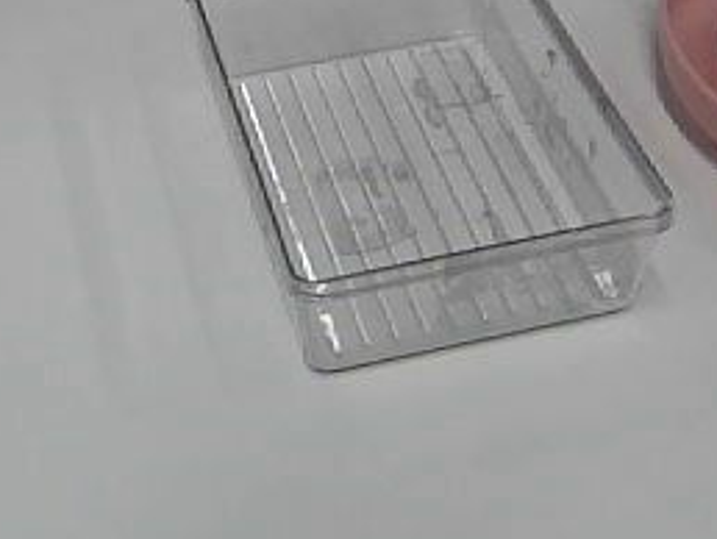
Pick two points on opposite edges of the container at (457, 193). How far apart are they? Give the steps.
Actual span ≈ 13.6 cm
Edges: (257, 187), (596, 81)
Span in pixels = √((596 - 257)² + (187 - 81)²) = 355 px
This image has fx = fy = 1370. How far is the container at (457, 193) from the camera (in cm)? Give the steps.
Distance from the camera = focal length · actual span / span in pixels = 1370 · 13.6 / 355 = 52.5 cm
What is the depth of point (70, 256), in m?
0.519
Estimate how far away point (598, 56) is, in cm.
59.2
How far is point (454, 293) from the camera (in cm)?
46.0
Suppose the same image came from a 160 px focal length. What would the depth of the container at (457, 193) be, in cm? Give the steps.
Distance from the camera = focal length · actual span / span in pixels = 160 · 13.6 / 355 = 6.1 cm
